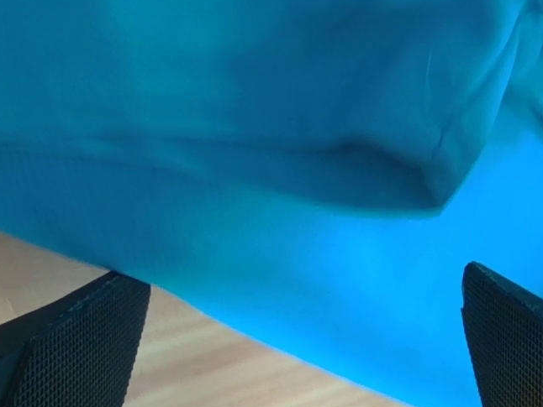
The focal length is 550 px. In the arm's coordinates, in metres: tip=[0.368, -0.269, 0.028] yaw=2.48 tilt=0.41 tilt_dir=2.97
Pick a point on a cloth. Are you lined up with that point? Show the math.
Cloth: pixel (285, 98)
Going straight down, the gripper lands at: (286, 238)
Offset right in the picture ≈ 0.001 m
Offset up in the picture ≈ 0.045 m
Picture right, in the arm's axes = (cos(yaw), sin(yaw)) = (cos(2.48), sin(2.48)) = (-0.789, 0.614)
Picture up, in the arm's axes = (-sin(yaw), cos(yaw)) = (-0.614, -0.789)
Move = offset right × picture right + offset up × picture up = 0.001 × (-0.789, 0.614) + 0.045 × (-0.614, -0.789) = (-0.028, -0.035) m
Goal = tip + move = (0.368, -0.269) + (-0.028, -0.035) = (0.340, -0.304) m
Distance to move = √((-0.028)² + (-0.035)²) = 0.045 m
Lined up (within 0.02 m)? 0.045 ≥ 0.02, so no
